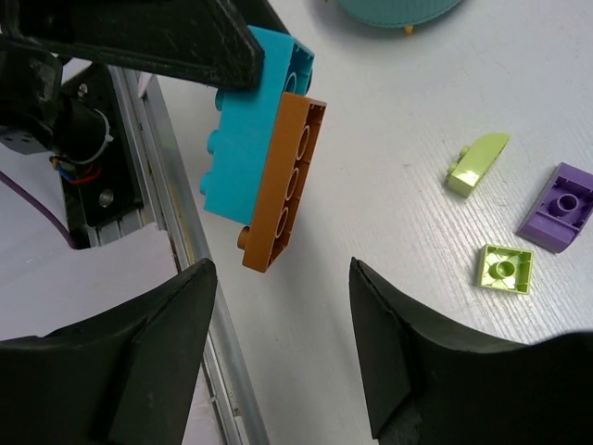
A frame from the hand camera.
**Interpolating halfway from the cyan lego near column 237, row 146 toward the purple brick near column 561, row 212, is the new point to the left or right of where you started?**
right

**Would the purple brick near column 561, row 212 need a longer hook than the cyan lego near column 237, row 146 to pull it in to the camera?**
yes

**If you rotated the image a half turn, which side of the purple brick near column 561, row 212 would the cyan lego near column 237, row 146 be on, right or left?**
right

